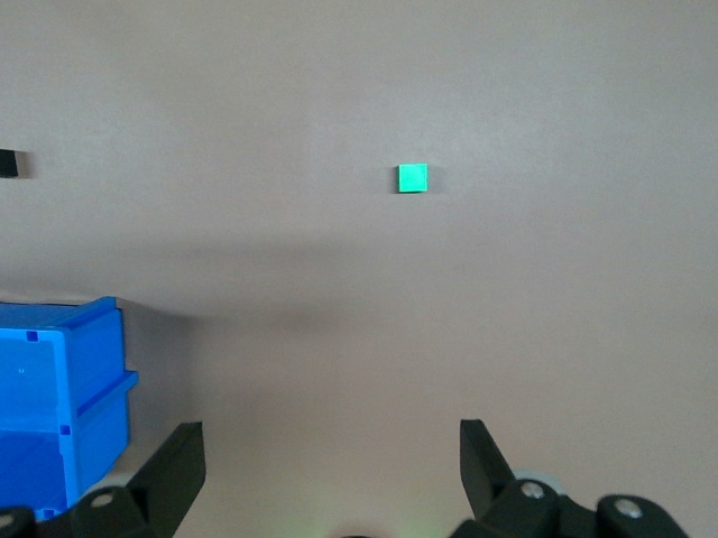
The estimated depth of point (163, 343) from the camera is 64.5 centimeters.
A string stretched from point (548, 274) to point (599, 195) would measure 12.4 centimeters.
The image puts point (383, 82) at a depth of 56.3 centimeters.
